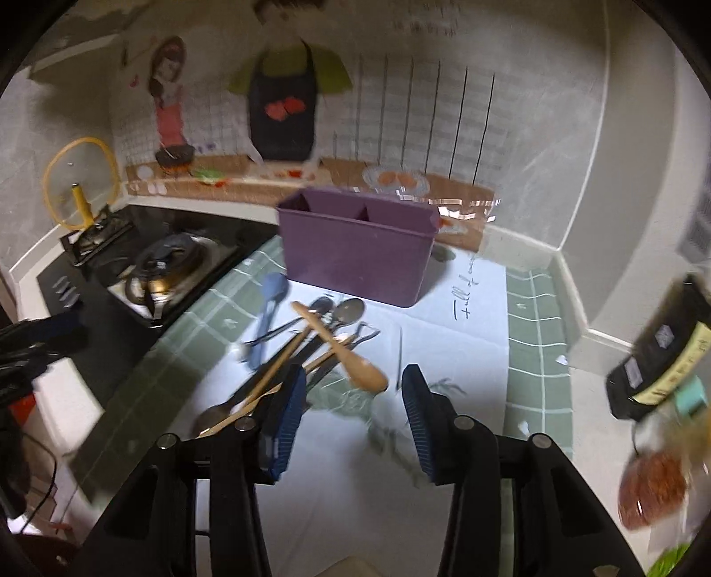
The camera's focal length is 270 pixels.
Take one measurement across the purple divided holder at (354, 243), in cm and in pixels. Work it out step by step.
Real span ~ 13.2 cm
Opposite edges: (339, 291), (363, 193)
Apparent span = sqrt((363 - 339)**2 + (291 - 193)**2) = 101 px
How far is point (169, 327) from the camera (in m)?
0.290
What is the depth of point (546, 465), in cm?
5.0
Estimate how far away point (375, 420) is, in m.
0.233
